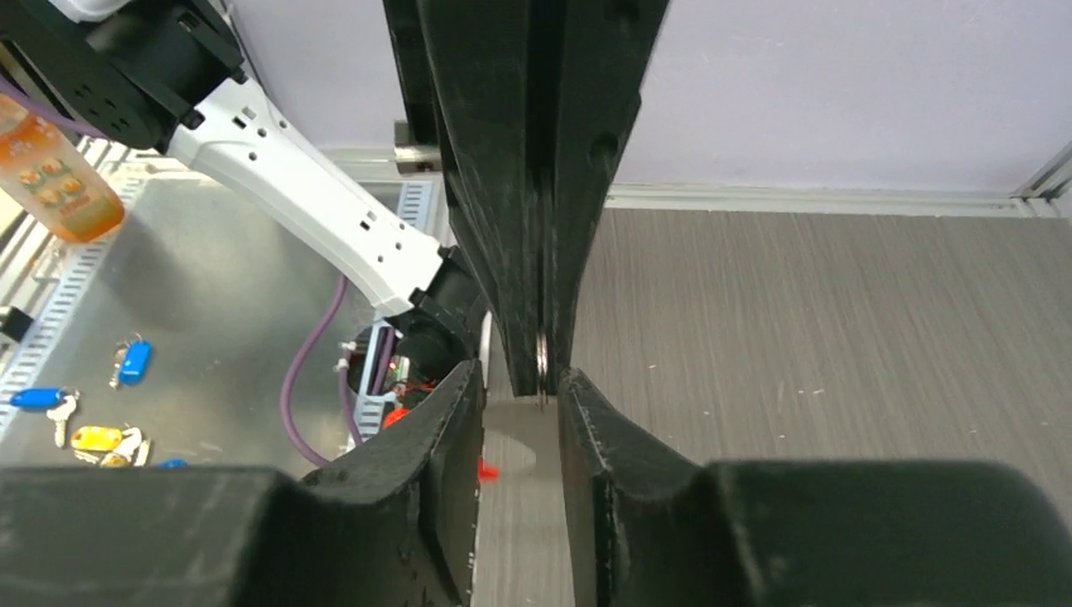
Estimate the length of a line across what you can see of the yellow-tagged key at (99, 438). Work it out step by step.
True span ≈ 4.9 cm
Edges: (71, 438), (121, 438)
Span in the image = 121 - 71 = 50 px
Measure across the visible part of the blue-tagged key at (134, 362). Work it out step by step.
True span ≈ 4.7 cm
Edges: (128, 385), (142, 340)
Span in the image = √((142 - 128)² + (385 - 340)²) = 47 px
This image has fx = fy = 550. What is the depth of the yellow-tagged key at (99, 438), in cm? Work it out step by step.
Depth = focal length × true span / span in the image = 550 × 4.9 / 50 = 53.9 cm
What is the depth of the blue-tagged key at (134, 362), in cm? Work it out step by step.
Depth = focal length × true span / span in the image = 550 × 4.7 / 47 = 55.0 cm
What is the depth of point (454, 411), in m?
0.107
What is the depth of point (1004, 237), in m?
0.651
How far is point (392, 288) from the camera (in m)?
0.418
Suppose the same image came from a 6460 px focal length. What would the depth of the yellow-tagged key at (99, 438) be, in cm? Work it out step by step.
Depth = focal length × true span / span in the image = 6460 × 4.9 / 50 = 633.1 cm
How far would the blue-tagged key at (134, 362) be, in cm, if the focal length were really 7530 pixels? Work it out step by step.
Depth = focal length × true span / span in the image = 7530 × 4.7 / 47 = 753.0 cm
